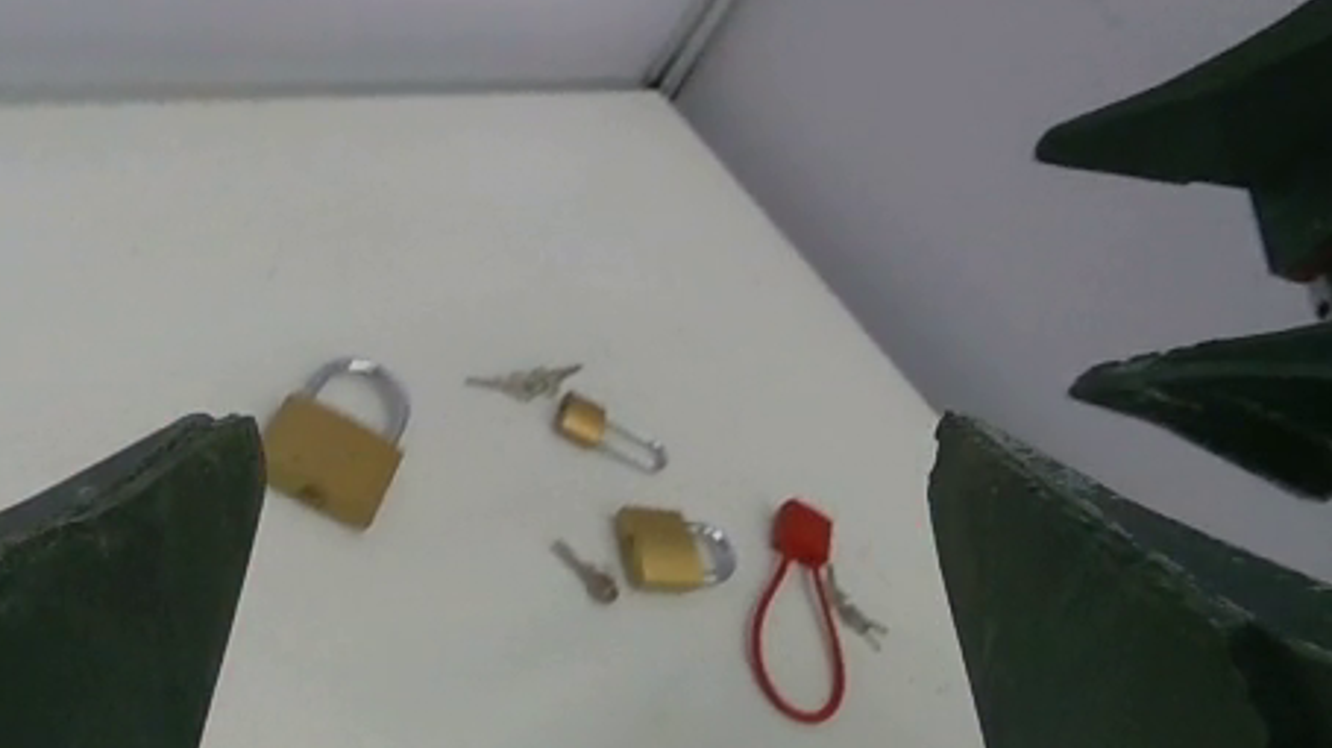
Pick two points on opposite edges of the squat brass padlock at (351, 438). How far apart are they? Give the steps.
True size ≈ 6.5 cm
Endpoints: (284, 405), (399, 463)
Apparent size = √((399 - 284)² + (463 - 405)²) = 129 px
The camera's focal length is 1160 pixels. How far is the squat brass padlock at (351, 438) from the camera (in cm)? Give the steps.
Depth = focal length · true size / apparent size = 1160 · 6.5 / 129 = 58.4 cm
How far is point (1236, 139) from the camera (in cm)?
37.0
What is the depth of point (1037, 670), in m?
0.111
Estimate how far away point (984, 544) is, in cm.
12.7
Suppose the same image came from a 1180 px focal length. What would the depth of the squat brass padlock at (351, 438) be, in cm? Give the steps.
Depth = focal length · true size / apparent size = 1180 · 6.5 / 129 = 59.5 cm
